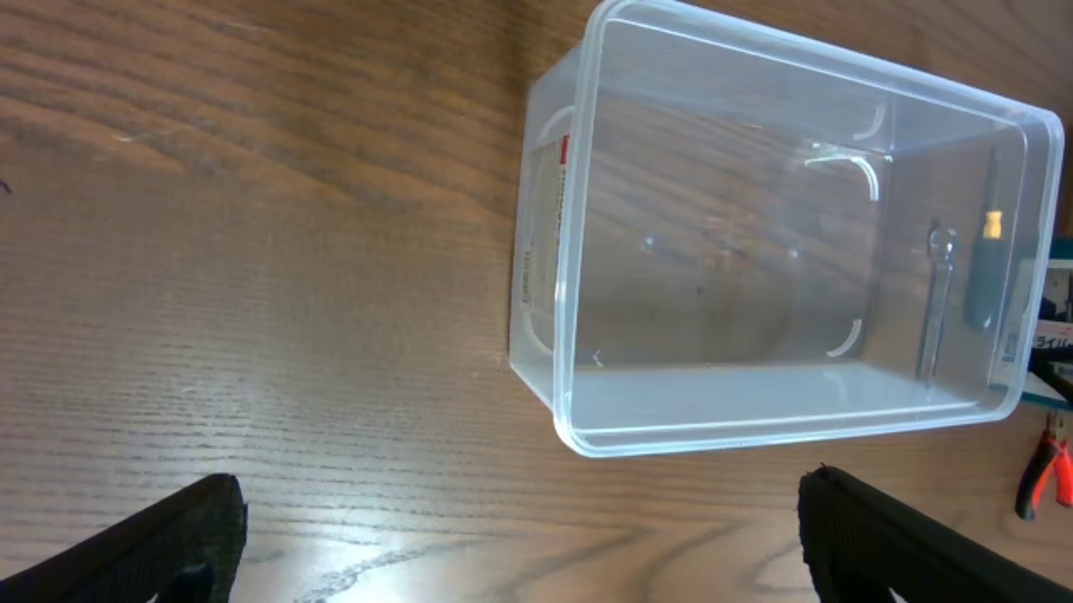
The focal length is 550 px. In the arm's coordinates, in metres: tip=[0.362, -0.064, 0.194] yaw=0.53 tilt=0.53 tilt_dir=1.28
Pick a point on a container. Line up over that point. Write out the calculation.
Container: at (788, 195)
Where the gripper would land: (383, 328)
Gap right in the picture ≈ 0.270 m
Gap up in the picture ≈ 0.081 m
Picture right, in the arm's axes = (cos(yaw), sin(yaw)) = (cos(0.53), sin(0.53)) = (0.863, 0.506)
Picture up, in the arm's axes = (-sin(yaw), cos(yaw)) = (-0.506, 0.863)
Move = gap right × picture right + gap up × picture up = 0.270 × (0.863, 0.506) + 0.081 × (-0.506, 0.863) = (0.192, 0.207) m
Target = tip + move = (0.362, -0.064) + (0.192, 0.207) = (0.554, 0.143) m
Distance to move = √(0.192² + 0.207²) = 0.282 m
Lined up already (within 0.02 m)? 0.282 ≥ 0.02, so no
